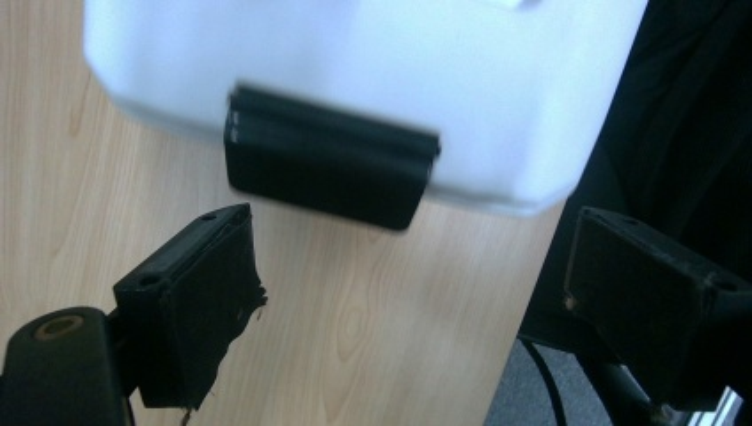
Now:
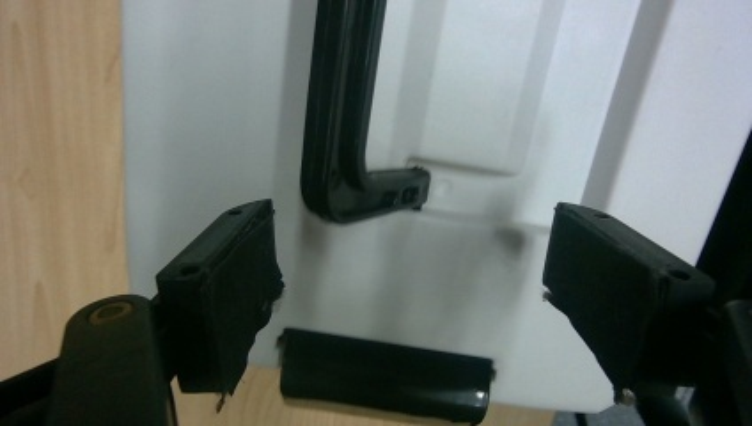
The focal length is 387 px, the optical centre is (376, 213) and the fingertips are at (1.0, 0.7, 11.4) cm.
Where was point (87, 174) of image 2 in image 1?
[60, 52]
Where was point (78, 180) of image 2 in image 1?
[50, 57]
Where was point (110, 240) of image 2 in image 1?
[75, 126]
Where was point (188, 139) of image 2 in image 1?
out of view
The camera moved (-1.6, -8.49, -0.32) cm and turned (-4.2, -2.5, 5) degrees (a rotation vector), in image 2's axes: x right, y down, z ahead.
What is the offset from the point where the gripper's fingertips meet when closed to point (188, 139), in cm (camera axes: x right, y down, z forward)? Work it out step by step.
Same point in image 1: out of view, so can't triangulate
Depth: about 10.4 cm
Right of the camera = (x - centre x) * depth / focal length = (188 - 376) * 10.4 / 387 = -5.1 cm
Down from the camera = (y - centre y) * depth / focal length = (139 - 213) * 10.4 / 387 = -2.0 cm
Offset = (right, down, depth) - fingertips = (-5.1, -2.0, 10.4) - (1.0, 0.7, 11.4) = (-6.1, -2.7, -1.0) cm
Between the fingers? no
